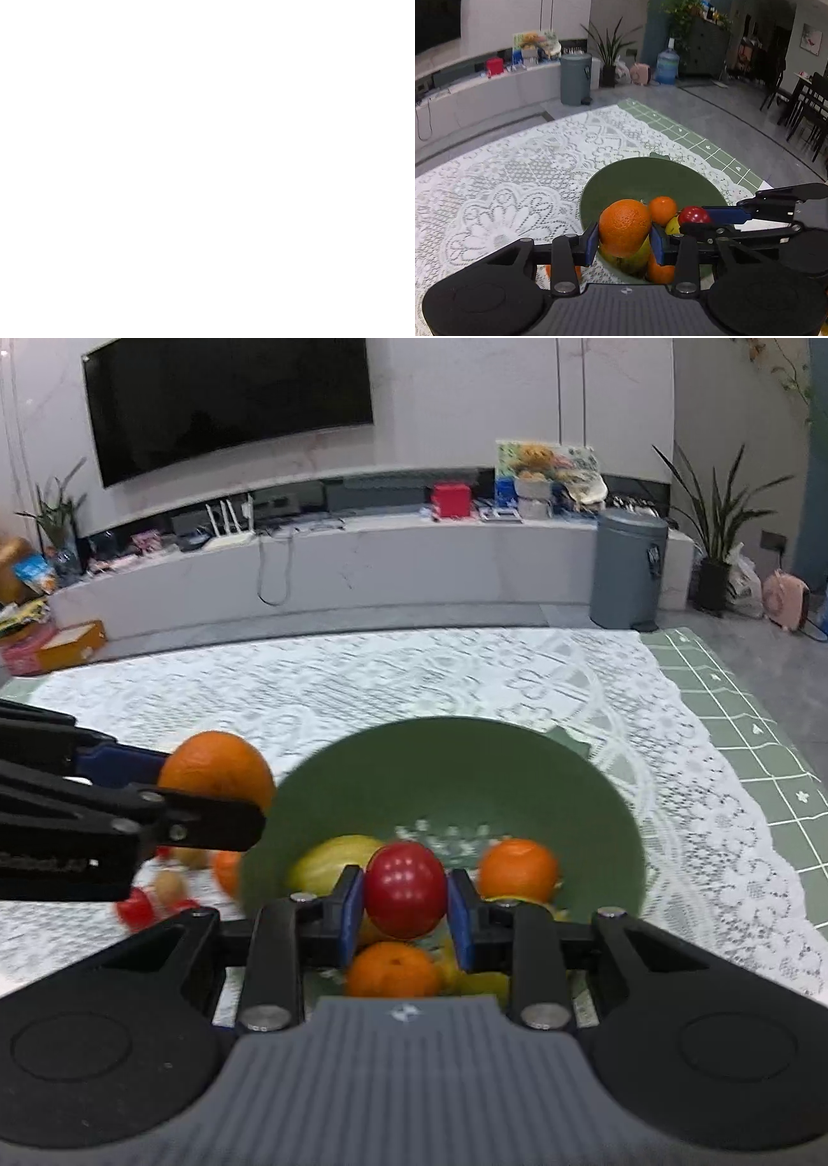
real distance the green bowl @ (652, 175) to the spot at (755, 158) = 140 cm
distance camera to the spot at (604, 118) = 57 cm
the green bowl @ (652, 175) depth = 32 cm
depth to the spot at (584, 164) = 41 cm
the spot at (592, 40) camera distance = 177 cm
